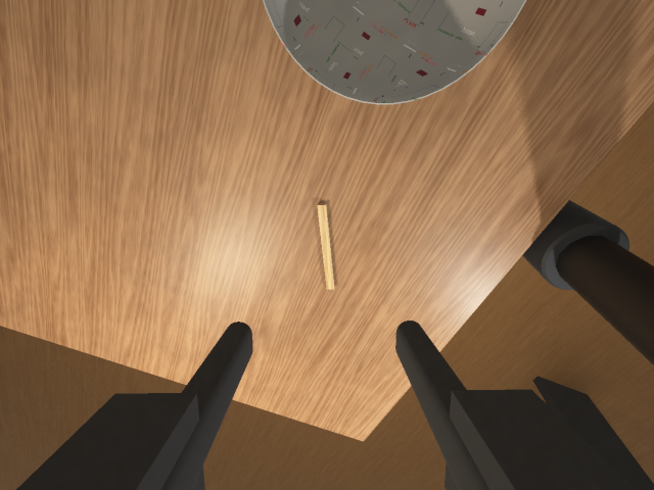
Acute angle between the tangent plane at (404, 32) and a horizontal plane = 40°
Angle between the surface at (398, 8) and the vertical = 90°
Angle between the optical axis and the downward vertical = 29°
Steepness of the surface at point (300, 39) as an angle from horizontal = 62°
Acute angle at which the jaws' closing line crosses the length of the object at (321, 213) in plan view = 85°
